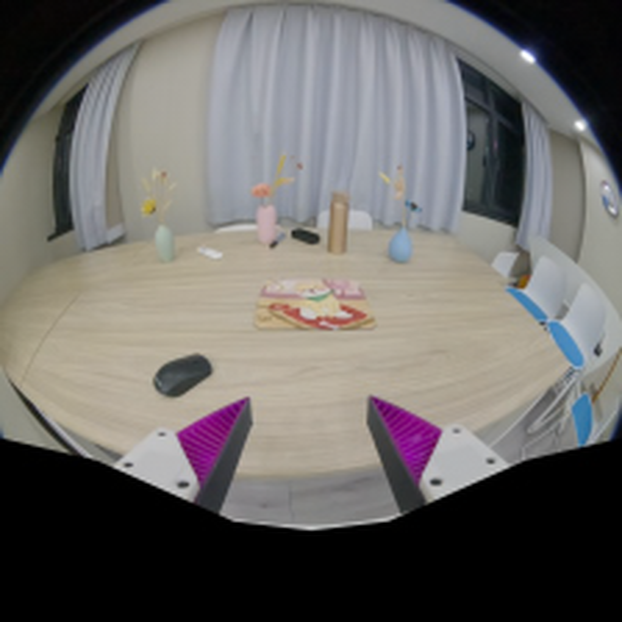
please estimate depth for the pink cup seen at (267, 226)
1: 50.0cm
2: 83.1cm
2

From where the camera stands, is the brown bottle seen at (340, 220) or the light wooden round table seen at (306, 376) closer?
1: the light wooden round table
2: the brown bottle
1

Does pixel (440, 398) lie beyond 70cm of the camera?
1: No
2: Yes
1

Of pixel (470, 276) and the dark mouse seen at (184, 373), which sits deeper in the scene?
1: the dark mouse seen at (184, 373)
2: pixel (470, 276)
2

